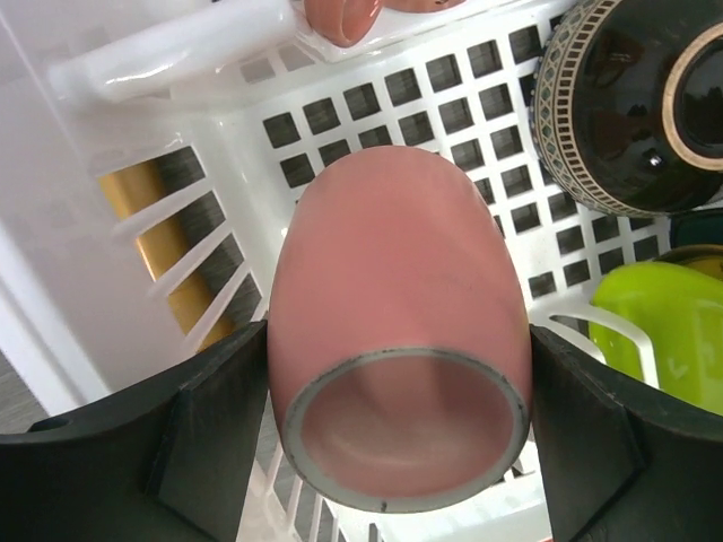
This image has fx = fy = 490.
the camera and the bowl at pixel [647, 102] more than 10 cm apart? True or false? true
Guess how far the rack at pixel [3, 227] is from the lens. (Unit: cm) about 11.0 cm
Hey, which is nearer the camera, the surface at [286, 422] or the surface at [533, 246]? the surface at [286, 422]
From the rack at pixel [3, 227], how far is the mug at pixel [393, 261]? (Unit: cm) about 8.4 cm
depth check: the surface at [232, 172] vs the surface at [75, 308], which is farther the surface at [232, 172]
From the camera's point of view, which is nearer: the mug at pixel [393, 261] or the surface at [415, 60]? the mug at pixel [393, 261]
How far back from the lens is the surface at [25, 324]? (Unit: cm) about 11.6 cm
